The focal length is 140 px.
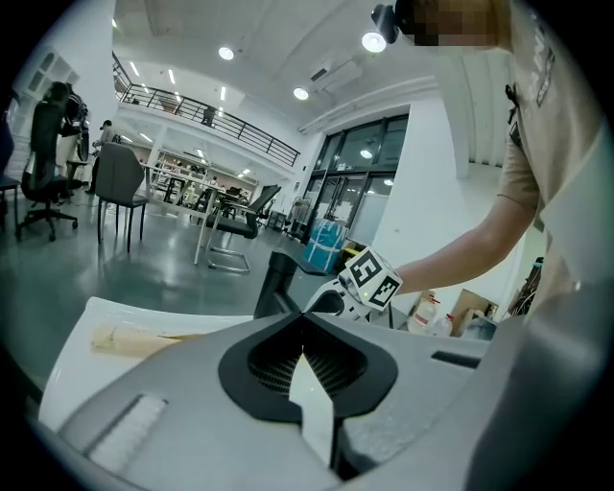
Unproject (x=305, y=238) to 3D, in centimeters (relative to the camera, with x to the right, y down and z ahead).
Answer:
(4.1, -14.1, 502.4)

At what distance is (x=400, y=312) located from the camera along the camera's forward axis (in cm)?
187.8

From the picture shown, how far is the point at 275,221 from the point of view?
5.777 m

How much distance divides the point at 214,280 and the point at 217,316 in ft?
3.609

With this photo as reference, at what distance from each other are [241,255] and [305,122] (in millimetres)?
6544

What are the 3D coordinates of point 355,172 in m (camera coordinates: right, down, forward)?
(1.434, -1.977, 3.716)

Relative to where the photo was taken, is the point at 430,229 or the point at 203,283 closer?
the point at 203,283

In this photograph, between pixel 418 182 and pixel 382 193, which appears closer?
pixel 418 182

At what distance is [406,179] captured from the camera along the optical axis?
2.329 metres

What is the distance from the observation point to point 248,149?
4.621m

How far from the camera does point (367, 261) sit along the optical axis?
0.240 meters

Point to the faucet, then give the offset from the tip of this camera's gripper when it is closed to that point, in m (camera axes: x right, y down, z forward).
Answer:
[275,285], offset (-0.048, 0.007, 0.088)

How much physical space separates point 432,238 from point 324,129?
17.705 ft

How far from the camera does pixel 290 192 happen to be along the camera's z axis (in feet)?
19.115

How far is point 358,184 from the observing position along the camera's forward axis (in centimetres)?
371.3

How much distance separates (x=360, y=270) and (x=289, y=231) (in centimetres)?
523.6

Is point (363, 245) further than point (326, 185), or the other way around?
point (326, 185)

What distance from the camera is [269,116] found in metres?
4.787
